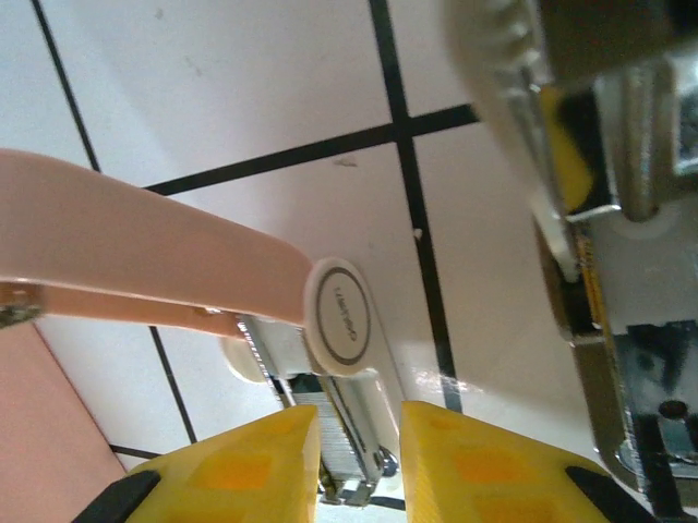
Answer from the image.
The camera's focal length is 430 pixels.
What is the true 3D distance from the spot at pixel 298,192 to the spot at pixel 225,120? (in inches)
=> Just about 1.0in.
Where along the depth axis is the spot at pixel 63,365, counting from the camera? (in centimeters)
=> Looks like 18.1cm.
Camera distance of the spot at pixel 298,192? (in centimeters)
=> Close to 10.4cm.
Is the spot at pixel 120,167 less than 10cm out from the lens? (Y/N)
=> N
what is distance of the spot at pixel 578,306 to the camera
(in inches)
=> Somewhere near 2.6in.
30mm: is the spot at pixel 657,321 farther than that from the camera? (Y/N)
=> Y
